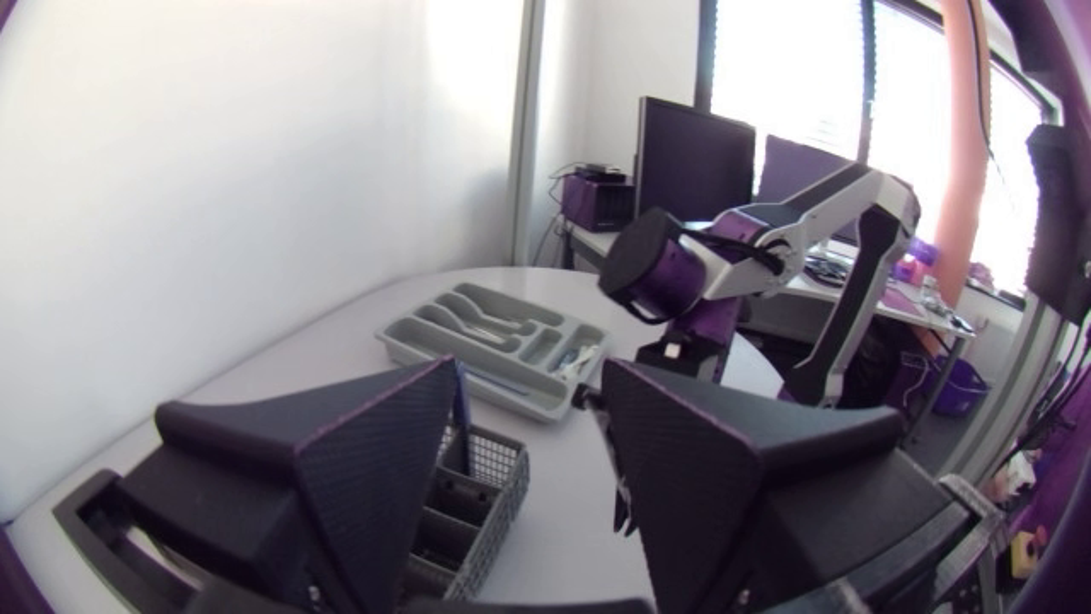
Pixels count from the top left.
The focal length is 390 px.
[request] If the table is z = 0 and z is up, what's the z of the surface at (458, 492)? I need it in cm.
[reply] 8.6 cm.
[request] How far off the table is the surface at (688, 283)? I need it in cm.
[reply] 32.5 cm.
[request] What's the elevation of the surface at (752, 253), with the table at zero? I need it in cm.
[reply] 34.8 cm.
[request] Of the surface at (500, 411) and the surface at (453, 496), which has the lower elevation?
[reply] The surface at (500, 411).
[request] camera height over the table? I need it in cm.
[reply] 42.0 cm.
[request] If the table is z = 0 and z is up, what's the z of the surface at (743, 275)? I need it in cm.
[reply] 33.2 cm.
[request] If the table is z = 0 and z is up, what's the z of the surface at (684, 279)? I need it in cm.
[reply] 32.8 cm.
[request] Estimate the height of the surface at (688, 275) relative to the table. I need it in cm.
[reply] 33.0 cm.
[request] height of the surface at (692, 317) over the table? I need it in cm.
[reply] 29.6 cm.
